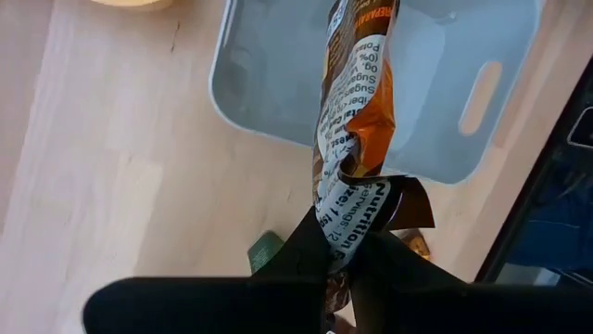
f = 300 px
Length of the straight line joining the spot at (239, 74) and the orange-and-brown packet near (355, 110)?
Roughly 0.180 m in a straight line.
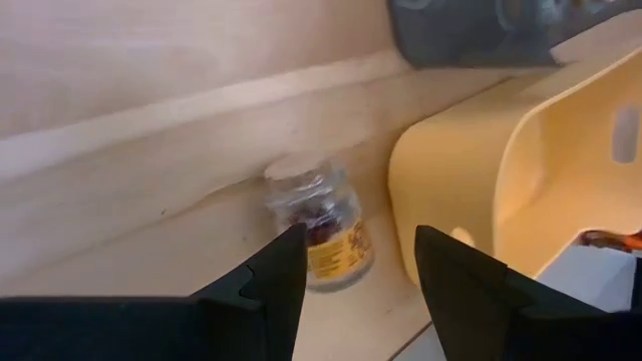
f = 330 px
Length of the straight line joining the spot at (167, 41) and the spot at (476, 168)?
Roughly 0.134 m in a straight line.
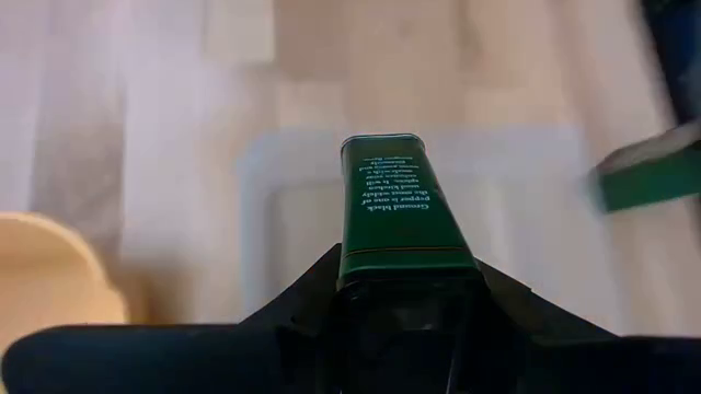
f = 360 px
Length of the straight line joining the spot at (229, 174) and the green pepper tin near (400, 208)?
Roughly 0.164 m in a straight line.
